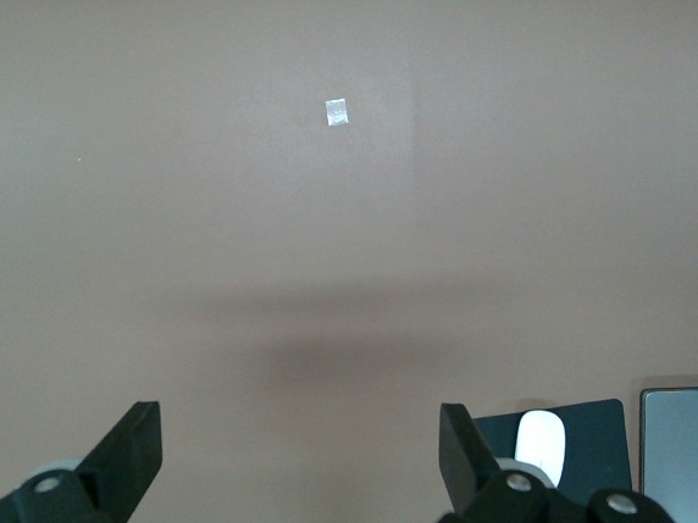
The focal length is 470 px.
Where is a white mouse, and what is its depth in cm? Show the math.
Pixel: (538, 445)
Endpoints: (517, 443), (564, 450)
Apparent size = √((564 - 517)² + (450 - 443)²) = 48 px
Actual size ≈ 5.9 cm
Depth = focal length · actual size / apparent size = 470 · 5.9 / 48 = 57.8 cm
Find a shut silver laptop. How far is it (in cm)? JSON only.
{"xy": [681, 450], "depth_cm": 59.3}
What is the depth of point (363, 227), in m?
0.584
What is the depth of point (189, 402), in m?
0.621
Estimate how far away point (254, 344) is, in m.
0.608
